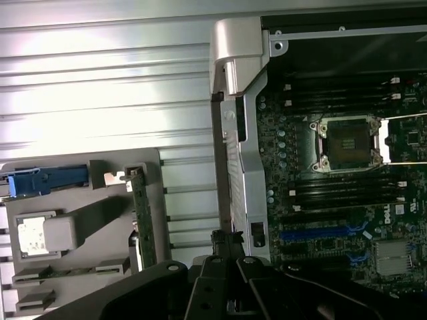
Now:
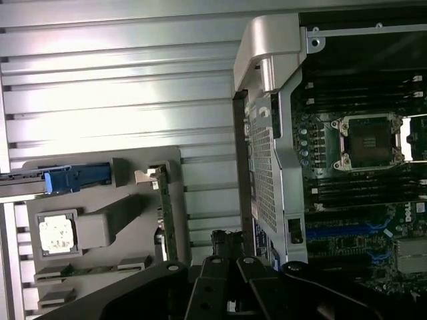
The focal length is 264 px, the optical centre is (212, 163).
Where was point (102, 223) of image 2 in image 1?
[69, 226]
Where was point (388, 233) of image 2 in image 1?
[367, 235]
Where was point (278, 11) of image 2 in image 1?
[257, 12]
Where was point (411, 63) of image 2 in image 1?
[388, 65]
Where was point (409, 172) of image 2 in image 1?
[388, 174]
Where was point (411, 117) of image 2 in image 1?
[389, 119]
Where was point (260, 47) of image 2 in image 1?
[223, 50]
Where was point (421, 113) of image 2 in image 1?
[400, 114]
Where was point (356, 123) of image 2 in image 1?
[335, 124]
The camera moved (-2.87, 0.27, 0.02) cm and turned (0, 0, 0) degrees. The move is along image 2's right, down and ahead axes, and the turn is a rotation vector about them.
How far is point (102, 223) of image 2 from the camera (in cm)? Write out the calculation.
Match in image 1: (69, 226)
Lens distortion: small
Corrected for the turn = (69, 226) rotated by (0, 0, 0) degrees = (69, 226)
Disparity in x = 69 - 102 = -33 px
Pixels from centre = 69 - 212 = -143 px
Depth = (focal length · move right - pixels from centre · move ahead) / disparity = (264 · (-2.87) - (-143) · 0.02) / (-33) = (-757.68 - (-2.86)) / (-33) = -754.82 / (-33) = 22.9 cm
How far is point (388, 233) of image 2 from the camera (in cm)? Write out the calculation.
Match in image 1: (367, 235)
Lens distortion: small
Corrected for the turn = (367, 235) rotated by (0, 0, 0) degrees = (367, 235)
Disparity in x = 367 - 388 = -21 px
Pixels from centre = 367 - 212 = 155 px
Depth = (focal length · move right - pixels from centre · move ahead) / disparity = (264 · (-2.87) - 155 · 0.02) / (-21) = (-757.68 - 3.1) / (-21) = -760.78 / (-21) = 36.2 cm
